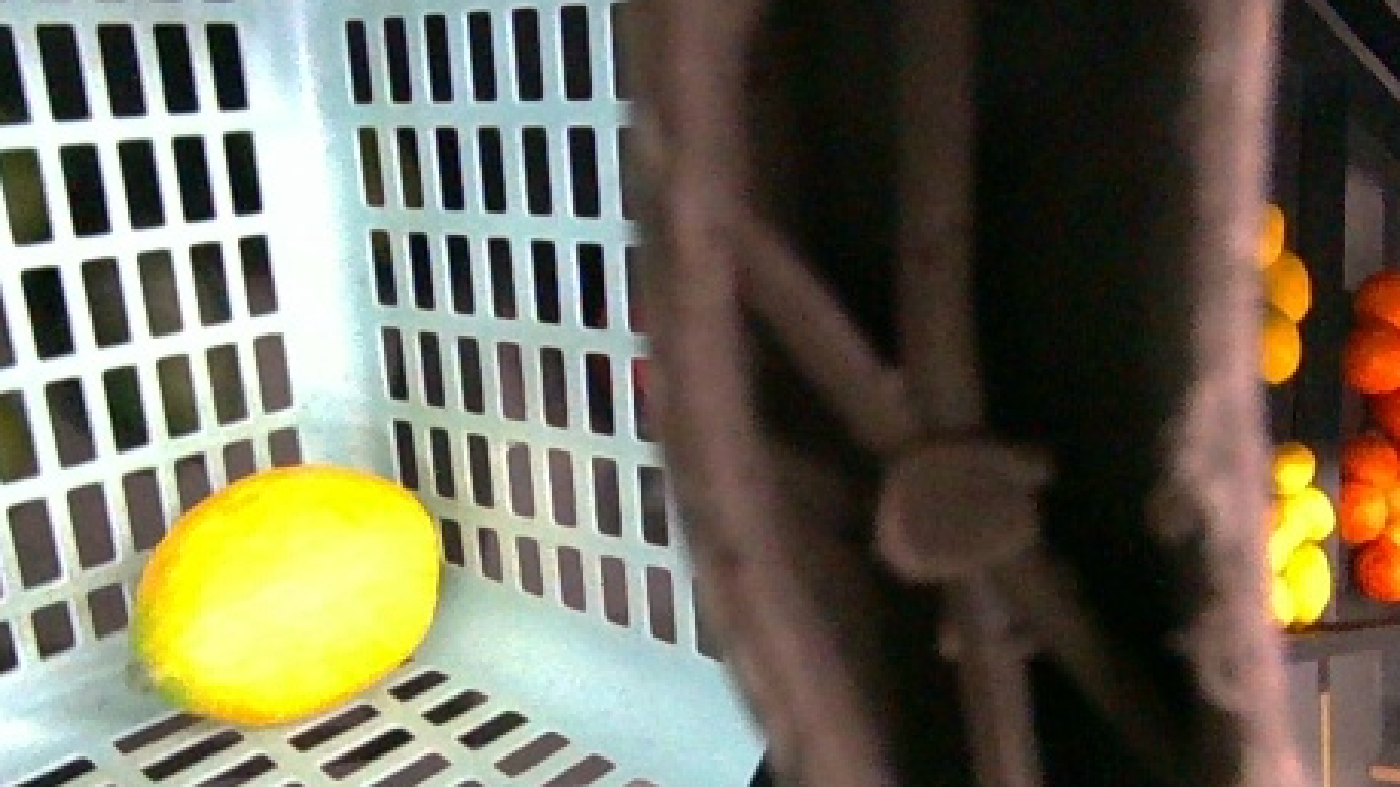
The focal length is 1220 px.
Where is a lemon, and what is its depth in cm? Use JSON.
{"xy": [291, 590], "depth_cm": 29.9}
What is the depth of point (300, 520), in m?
0.307
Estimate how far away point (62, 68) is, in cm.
27.4
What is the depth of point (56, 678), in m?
0.298
